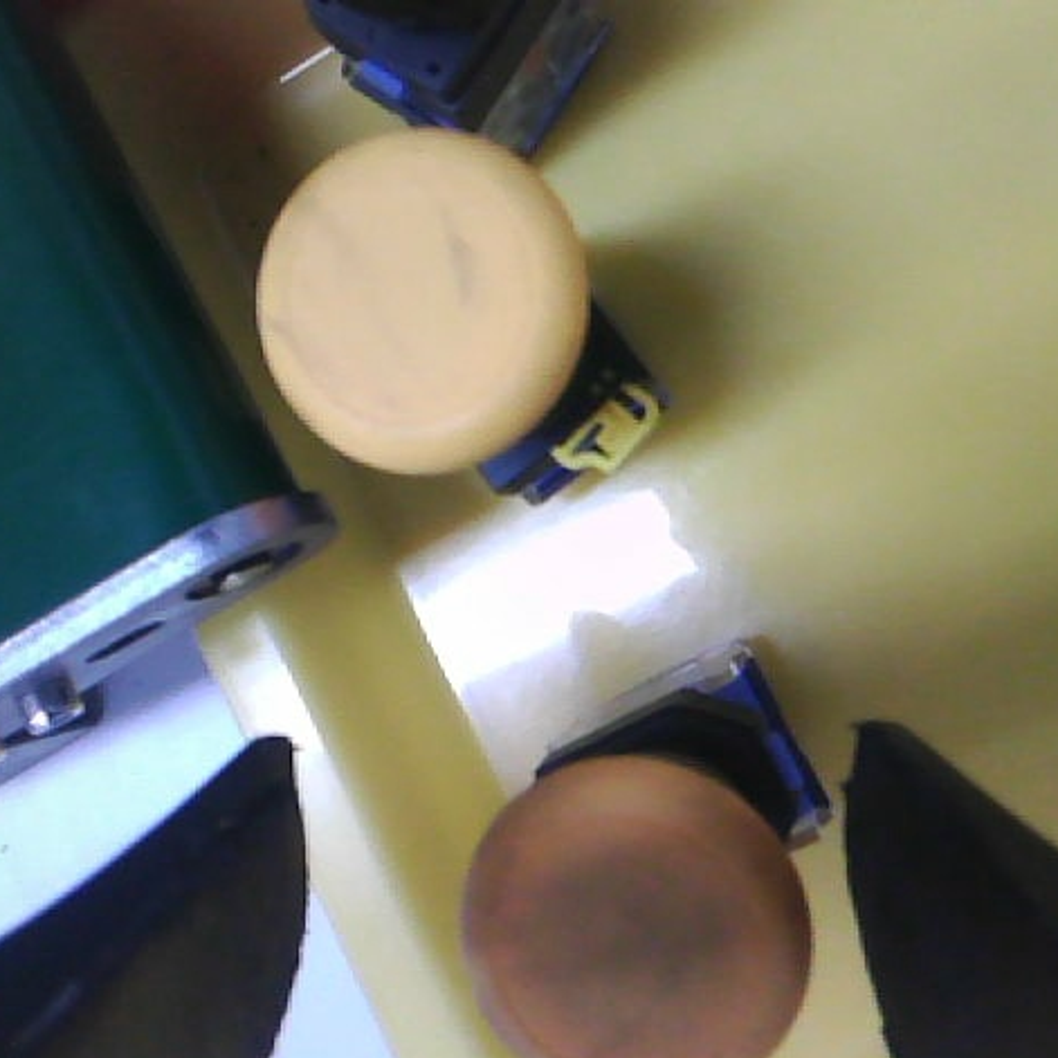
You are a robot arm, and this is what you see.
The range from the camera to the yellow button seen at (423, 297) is 4.8 in.
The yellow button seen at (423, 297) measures 1.5 in across.
